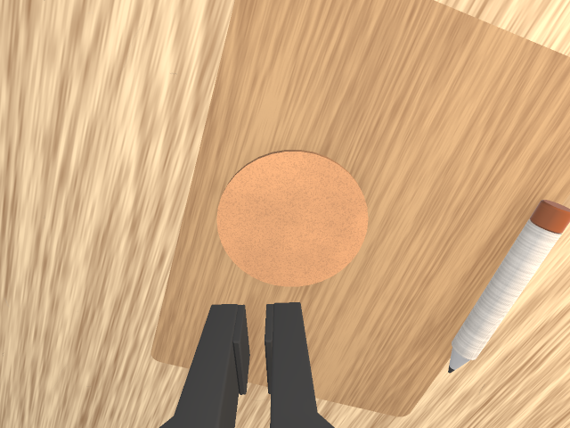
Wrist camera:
<question>depth of the marker located at (x=509, y=280)
A rough figure will do. Spell it out.</question>
<answer>Two hundred twenty-four millimetres.</answer>
<question>how far behind the spot at pixel (x=539, y=194), depth-wise, is the spot at pixel (x=37, y=301)? A rough figure will do. Spell it out.</question>
<answer>Thirty-five millimetres.</answer>
<question>Any idea how far the coaster located at (x=292, y=218) is from the marker located at (x=509, y=280)? A rough figure will do. Spell it out.</question>
<answer>One hundred forty-two millimetres.</answer>
